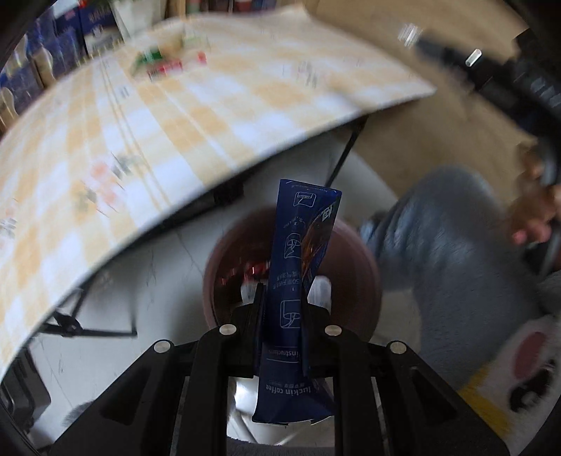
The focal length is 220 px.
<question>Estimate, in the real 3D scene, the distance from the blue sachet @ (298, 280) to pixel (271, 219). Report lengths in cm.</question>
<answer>22.3</answer>
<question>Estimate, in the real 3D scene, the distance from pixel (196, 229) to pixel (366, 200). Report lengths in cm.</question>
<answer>62.1</answer>
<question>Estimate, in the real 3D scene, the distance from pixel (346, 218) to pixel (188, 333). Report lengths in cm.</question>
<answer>63.0</answer>
